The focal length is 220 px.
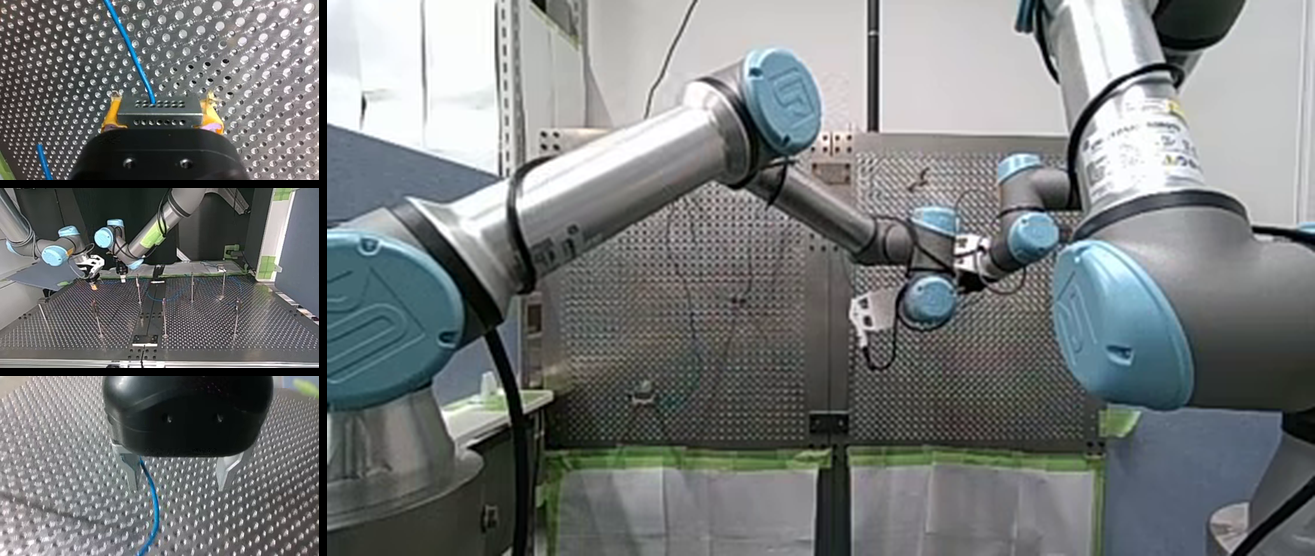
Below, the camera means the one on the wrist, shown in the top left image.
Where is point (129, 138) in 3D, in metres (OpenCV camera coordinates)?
(-0.011, 0.017, 0.082)

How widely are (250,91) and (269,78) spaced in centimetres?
2.4

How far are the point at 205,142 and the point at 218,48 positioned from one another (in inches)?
7.38

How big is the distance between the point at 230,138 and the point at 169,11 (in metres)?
0.174

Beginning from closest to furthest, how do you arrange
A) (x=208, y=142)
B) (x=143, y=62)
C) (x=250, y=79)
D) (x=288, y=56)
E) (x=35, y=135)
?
(x=208, y=142)
(x=288, y=56)
(x=250, y=79)
(x=143, y=62)
(x=35, y=135)

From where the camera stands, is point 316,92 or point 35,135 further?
point 35,135

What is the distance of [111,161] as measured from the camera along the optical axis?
0.072 m

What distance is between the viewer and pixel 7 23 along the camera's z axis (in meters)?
0.320

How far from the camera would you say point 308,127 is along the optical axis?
25.3 centimetres

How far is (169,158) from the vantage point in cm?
7.2

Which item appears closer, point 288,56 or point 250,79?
point 288,56

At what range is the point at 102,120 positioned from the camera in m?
0.344

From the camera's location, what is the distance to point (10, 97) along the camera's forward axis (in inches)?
15.24

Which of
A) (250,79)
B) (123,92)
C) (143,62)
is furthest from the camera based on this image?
(123,92)

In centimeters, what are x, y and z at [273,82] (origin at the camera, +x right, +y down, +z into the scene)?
(12.3, -1.1, 24.4)

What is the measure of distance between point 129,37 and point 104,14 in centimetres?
4.0

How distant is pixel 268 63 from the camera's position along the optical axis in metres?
0.238

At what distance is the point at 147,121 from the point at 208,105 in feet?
0.122

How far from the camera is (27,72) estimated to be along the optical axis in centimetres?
35.3

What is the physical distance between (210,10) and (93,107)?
8.44 inches

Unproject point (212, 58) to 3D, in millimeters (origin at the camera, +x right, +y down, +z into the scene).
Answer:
(60, -38, 253)

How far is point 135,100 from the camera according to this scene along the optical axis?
5.05 inches

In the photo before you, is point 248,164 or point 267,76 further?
point 248,164
